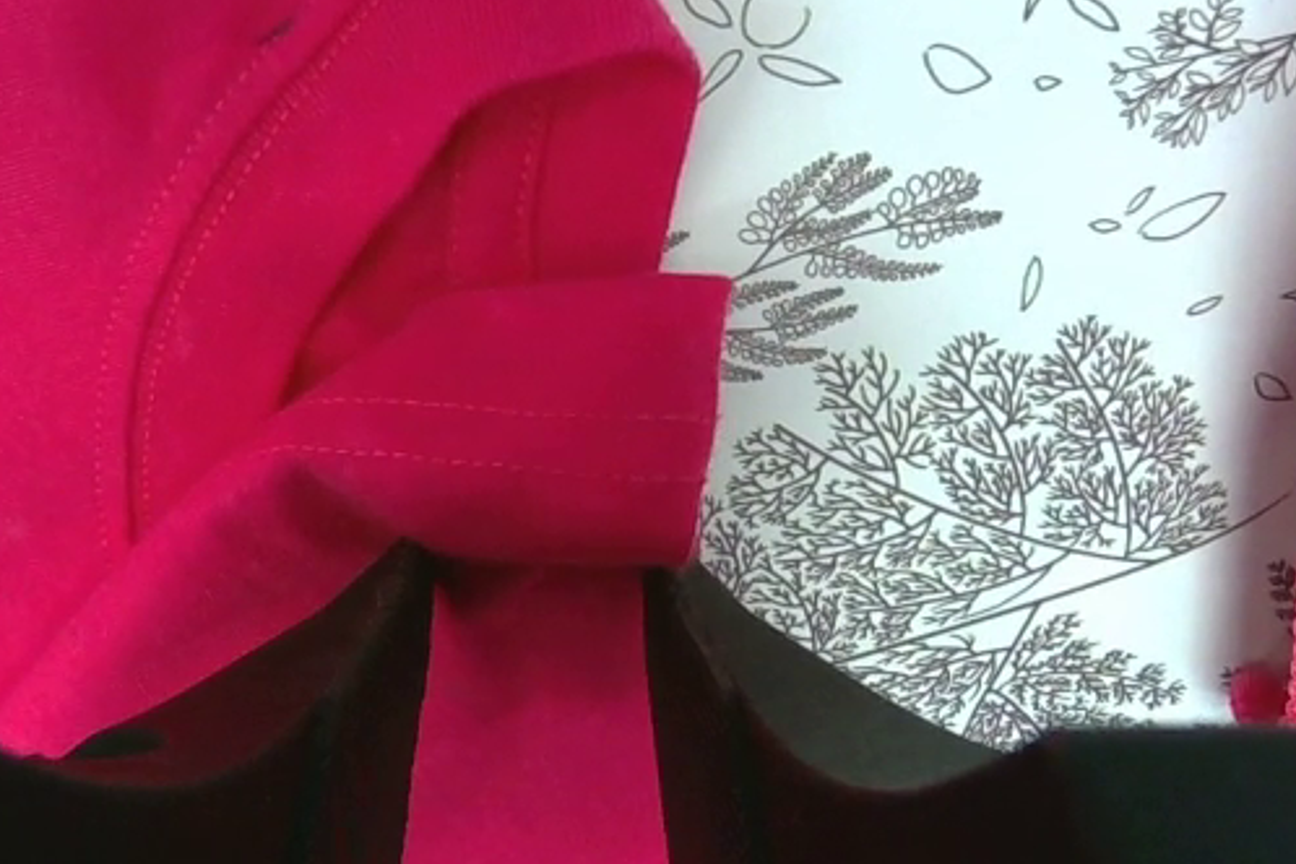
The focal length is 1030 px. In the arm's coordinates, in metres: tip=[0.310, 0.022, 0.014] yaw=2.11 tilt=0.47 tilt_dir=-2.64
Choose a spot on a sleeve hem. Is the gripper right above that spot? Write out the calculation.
Sleeve hem: at (519, 402)
Going straight down, the gripper lands at: (535, 554)
Offset right in the picture ≈ -0.002 m
Offset up in the picture ≈ 0.029 m
Picture right, in the arm's axes = (cos(yaw), sin(yaw)) = (cos(2.11), sin(2.11)) = (-0.513, 0.858)
Picture up, in the arm's axes = (-sin(yaw), cos(yaw)) = (-0.858, -0.513)
Move = offset right × picture right + offset up × picture up = -0.002 × (-0.513, 0.858) + 0.029 × (-0.858, -0.513) = (-0.024, -0.017) m
New position = tip + move = (0.310, 0.022) + (-0.024, -0.017) = (0.286, 0.005) m
Distance to move = √((-0.024)² + (-0.017)²) = 0.029 m
Lined up (within 0.02 m)? 0.029 ≥ 0.02, so no
